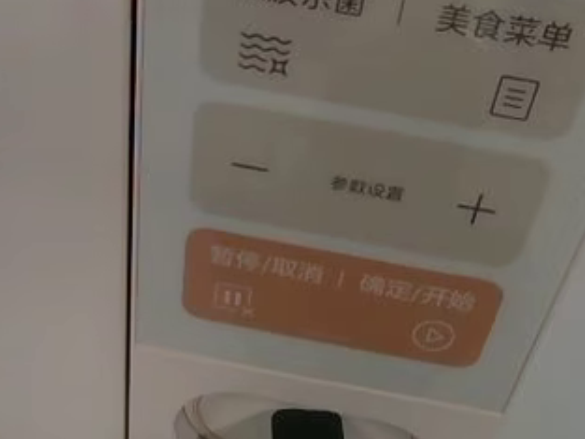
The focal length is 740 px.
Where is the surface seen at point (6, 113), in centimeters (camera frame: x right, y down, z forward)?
(-4.9, -1.8, 12.5)

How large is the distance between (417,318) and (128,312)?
0.190ft

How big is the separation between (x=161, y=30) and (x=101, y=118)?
0.02 meters

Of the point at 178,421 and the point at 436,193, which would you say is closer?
the point at 436,193

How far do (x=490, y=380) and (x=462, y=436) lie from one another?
19 millimetres

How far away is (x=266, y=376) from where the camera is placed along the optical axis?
0.16 metres

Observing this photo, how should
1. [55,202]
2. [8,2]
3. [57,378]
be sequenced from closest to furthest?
[8,2] < [55,202] < [57,378]

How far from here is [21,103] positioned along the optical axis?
12.3cm

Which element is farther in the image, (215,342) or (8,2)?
(215,342)

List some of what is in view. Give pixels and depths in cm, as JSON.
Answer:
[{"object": "round silver button", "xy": [215, 424], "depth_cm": 16.8}]

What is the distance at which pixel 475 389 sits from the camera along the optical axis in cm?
15.2

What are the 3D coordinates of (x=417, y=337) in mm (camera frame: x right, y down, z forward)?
(24, 23, 145)

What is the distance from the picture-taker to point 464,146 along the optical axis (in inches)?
4.67

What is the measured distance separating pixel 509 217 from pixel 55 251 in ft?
0.28

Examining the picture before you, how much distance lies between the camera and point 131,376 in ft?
0.53

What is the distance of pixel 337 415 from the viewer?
0.16m

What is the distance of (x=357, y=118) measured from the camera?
11.7cm

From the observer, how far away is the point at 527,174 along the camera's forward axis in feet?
0.40
